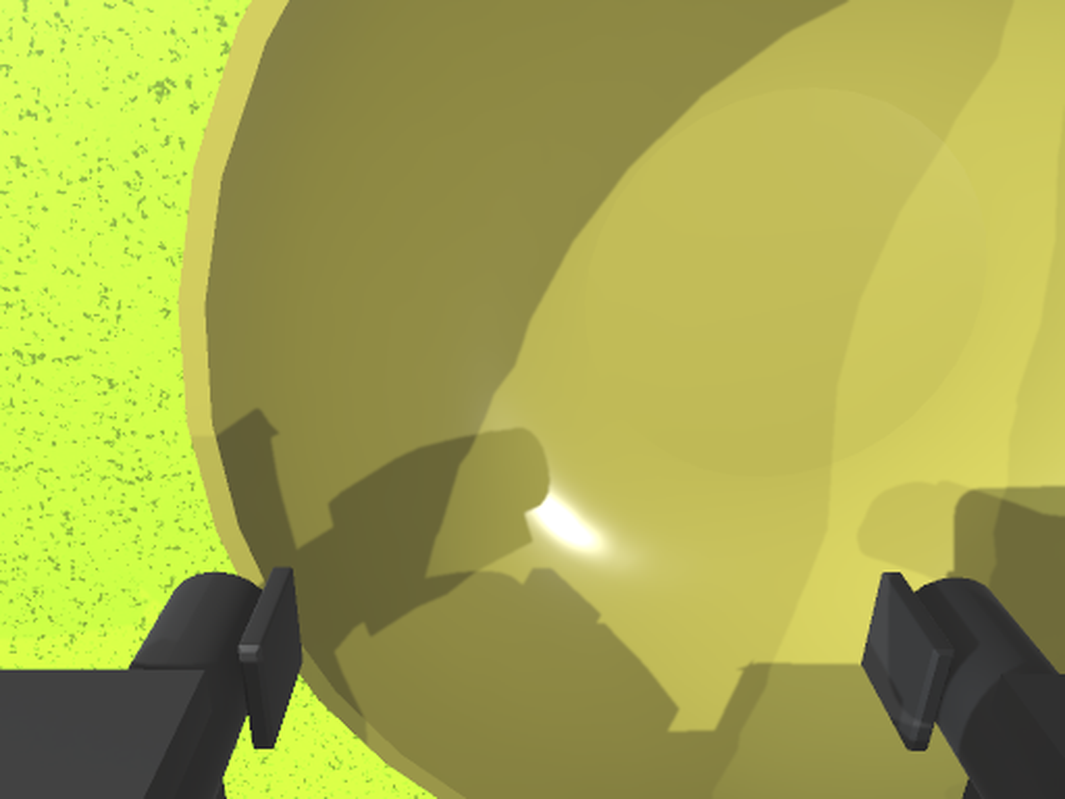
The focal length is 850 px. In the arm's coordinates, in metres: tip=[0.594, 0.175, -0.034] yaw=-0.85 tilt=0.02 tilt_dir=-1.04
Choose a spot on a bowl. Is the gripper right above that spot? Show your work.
Bowl: pixel (631, 371)
Spot straight below the gripper: (557, 423)
Error right in the picture ≈ 0.014 m
Error up in the picture ≈ 0.009 m
Picture right, in the arm's axes = (cos(yaw), sin(yaw)) = (cos(-0.85), sin(-0.85)) = (0.660, -0.751)
Picture up, in the arm's axes = (-sin(yaw), cos(yaw)) = (0.751, 0.660)
Move = error right · picture right + error up · picture up = 0.014 · (0.660, -0.751) + 0.009 · (0.751, 0.660) = (0.016, -0.005) m
Goal = tip + move = (0.594, 0.175) + (0.016, -0.005) = (0.610, 0.170) m
Length of the move = √(0.016² + (-0.005)²) = 0.017 m
Lined up (within 0.02 m)? 0.017 < 0.02, so yes
